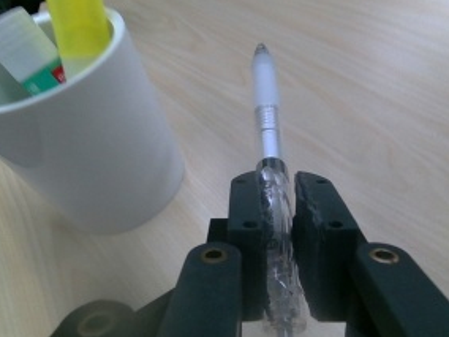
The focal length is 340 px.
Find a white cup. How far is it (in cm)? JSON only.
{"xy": [81, 136], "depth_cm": 14.8}
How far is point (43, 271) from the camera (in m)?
0.193
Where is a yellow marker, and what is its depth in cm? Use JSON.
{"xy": [81, 29], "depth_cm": 15.8}
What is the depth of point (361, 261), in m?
0.069
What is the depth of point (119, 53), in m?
0.147
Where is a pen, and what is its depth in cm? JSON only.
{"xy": [283, 318], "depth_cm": 8.6}
